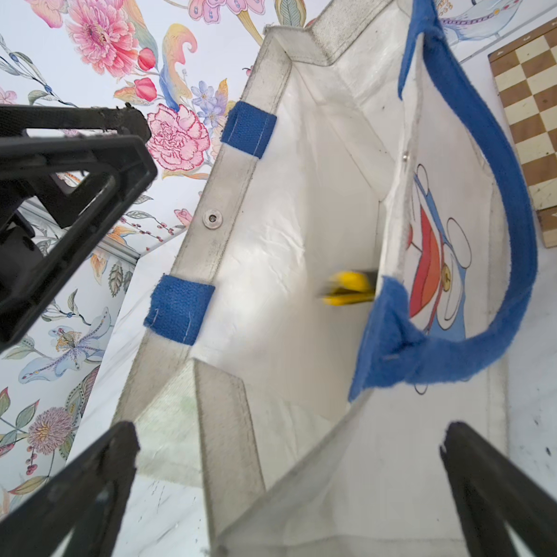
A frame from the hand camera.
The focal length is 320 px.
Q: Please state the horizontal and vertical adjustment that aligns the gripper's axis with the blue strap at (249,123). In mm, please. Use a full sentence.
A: The sideways and vertical offset from the gripper's axis to the blue strap at (249,123) is 34 millimeters left and 67 millimeters up.
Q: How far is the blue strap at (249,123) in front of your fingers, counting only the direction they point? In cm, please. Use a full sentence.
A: In the pointing direction, the distance still to close between the jaws and the blue strap at (249,123) is 21.9 centimeters.
